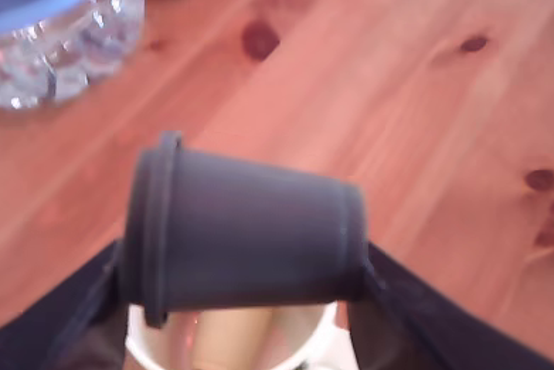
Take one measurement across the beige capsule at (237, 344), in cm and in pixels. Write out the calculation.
Real size ≈ 3.1 cm
Endpoints: (193, 344), (265, 344)
Apparent size = 265 − 193 = 72 px
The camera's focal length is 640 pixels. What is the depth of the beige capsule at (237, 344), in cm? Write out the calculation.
Distance from the camera = focal length × real size ÷ apparent size = 640 × 3.1 ÷ 72 = 27.6 cm
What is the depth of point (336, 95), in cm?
38.9
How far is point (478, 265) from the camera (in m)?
0.30
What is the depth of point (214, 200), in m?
0.12
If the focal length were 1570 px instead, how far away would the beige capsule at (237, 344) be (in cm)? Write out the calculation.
Distance from the camera = focal length × real size ÷ apparent size = 1570 × 3.1 ÷ 72 = 67.6 cm
